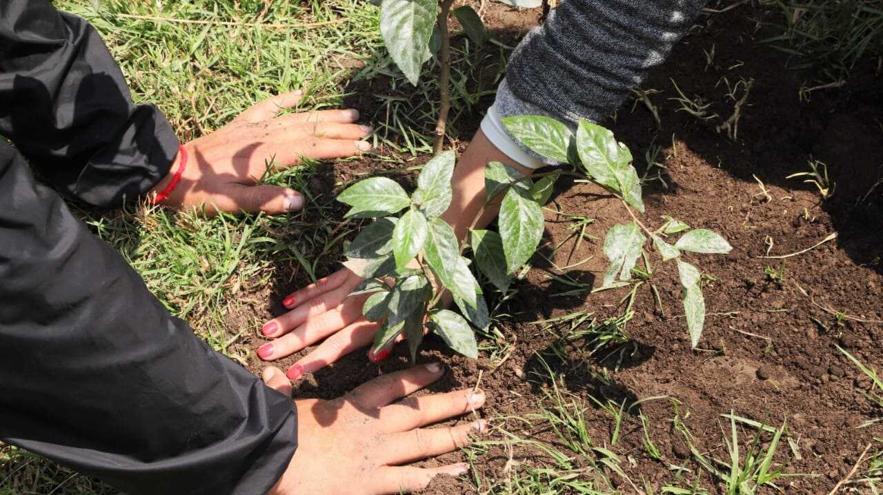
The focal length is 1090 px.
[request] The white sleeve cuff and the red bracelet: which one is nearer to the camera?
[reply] Looks like the white sleeve cuff.
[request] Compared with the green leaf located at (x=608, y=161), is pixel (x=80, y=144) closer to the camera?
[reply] No
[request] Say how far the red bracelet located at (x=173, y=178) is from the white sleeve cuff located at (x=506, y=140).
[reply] Looks like 35.3 centimetres.
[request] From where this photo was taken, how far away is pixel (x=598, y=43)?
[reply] That's 83.8 centimetres.
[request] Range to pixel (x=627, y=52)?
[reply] The depth is 83.7 centimetres.
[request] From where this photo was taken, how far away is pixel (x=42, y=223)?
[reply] Maybe 75.7 centimetres.
